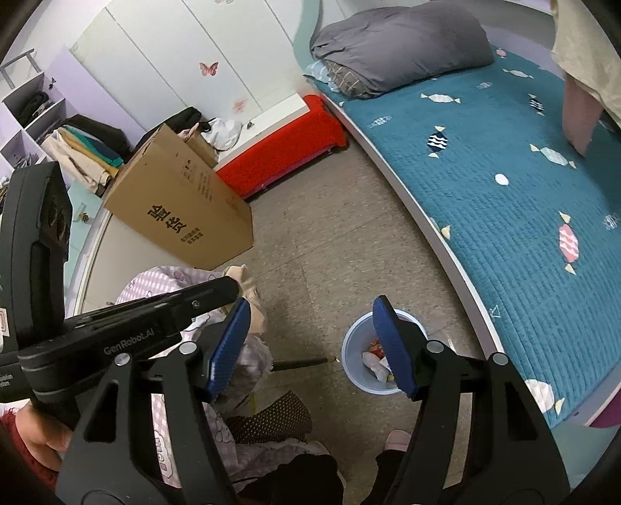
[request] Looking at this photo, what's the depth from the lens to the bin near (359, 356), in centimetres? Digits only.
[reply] 71.2
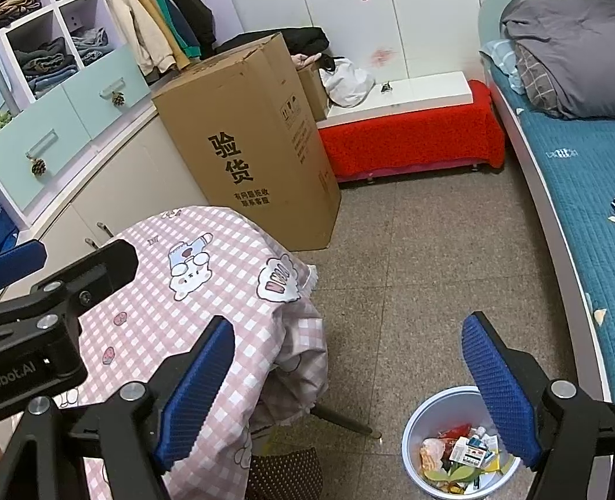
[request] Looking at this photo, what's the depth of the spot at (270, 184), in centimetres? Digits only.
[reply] 133.1
